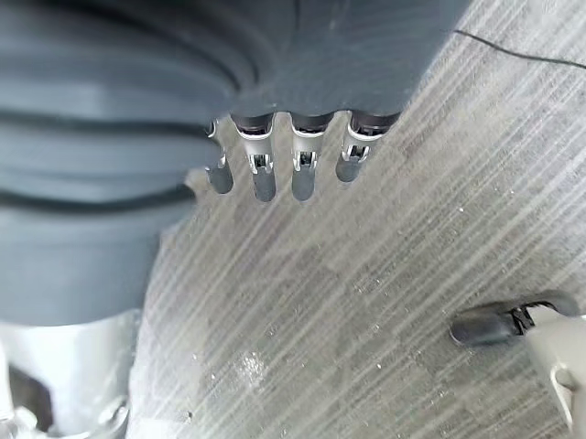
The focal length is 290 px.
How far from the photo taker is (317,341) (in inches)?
27.04

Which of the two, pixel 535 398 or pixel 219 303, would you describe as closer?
pixel 535 398

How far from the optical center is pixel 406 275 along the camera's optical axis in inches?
23.40

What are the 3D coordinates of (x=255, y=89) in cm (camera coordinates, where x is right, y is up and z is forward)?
(-0.6, 3.7, 7.3)

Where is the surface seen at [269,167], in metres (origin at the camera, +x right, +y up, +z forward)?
(-0.006, 0.040, 0.173)

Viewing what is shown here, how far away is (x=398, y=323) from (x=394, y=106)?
1.898ft

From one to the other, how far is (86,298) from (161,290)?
38.75 inches

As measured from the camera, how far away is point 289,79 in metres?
0.078

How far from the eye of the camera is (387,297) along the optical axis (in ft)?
2.006

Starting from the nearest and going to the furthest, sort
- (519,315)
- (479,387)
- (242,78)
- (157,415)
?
1. (242,78)
2. (519,315)
3. (479,387)
4. (157,415)

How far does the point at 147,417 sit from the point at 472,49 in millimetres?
1330

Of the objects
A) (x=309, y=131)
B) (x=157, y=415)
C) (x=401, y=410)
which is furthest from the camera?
(x=157, y=415)

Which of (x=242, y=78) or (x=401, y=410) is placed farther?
(x=401, y=410)

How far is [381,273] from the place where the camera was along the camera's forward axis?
0.619 m

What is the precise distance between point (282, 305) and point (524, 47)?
711mm

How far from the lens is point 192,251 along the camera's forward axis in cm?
90.9

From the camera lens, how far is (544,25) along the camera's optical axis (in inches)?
19.58

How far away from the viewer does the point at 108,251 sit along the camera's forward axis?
0.208ft

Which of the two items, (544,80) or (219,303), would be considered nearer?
(544,80)

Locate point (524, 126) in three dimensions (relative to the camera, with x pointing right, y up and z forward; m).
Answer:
(0.430, 0.191, 0.508)

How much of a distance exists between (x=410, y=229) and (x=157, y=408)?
0.954 meters

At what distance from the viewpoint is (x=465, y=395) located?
542 millimetres

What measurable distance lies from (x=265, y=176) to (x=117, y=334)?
0.123 meters
